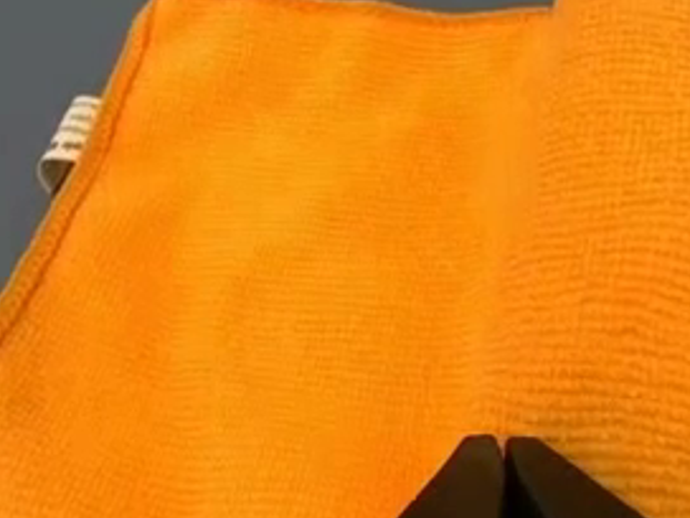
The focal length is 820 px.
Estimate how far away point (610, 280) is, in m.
0.132
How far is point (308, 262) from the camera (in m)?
0.172
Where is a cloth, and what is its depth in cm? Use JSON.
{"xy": [424, 227], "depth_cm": 17.2}
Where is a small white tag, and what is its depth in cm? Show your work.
Pixel: (57, 161)
Edges: (44, 187), (91, 97)
Apparent span = sqrt((91 - 44)^2 + (187 - 97)^2) = 102 px
Real span: about 2.4 cm
Distance = focal length * real span / apparent span = 820 * 2.4 / 102 = 19.3 cm
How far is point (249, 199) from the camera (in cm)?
18.2
